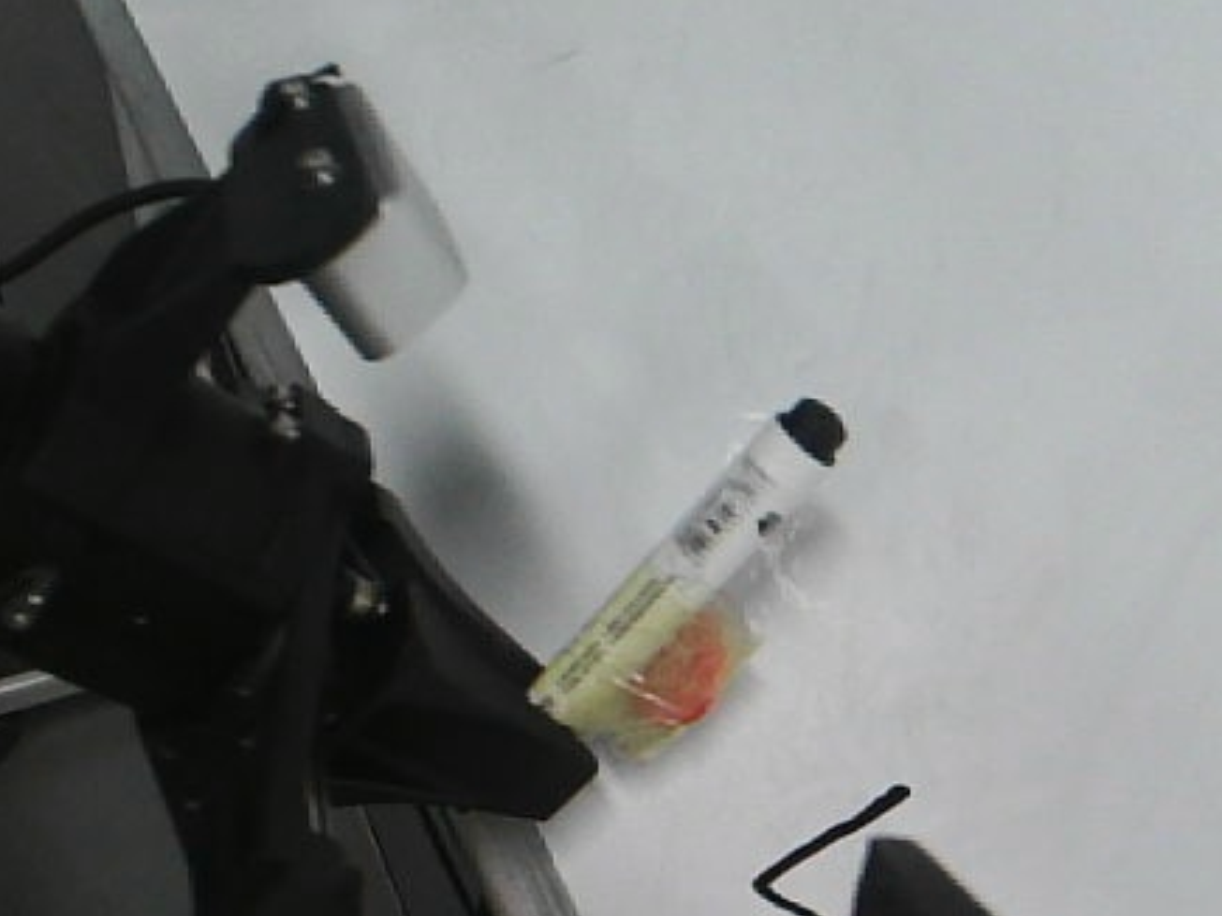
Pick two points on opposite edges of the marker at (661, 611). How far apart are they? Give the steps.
Physical size ≈ 9.5 cm
Edges: (564, 720), (837, 417)
Size in pixels = √((837 − 564)² + (720 − 417)²) = 408 px
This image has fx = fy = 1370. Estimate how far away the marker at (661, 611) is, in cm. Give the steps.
Depth = focal length × physical size / size in pixels = 1370 × 9.5 / 408 = 31.9 cm
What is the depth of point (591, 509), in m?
0.36
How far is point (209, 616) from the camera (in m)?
0.25
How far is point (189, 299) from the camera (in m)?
0.23
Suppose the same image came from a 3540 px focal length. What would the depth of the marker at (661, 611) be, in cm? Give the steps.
Depth = focal length × physical size / size in pixels = 3540 × 9.5 / 408 = 82.4 cm
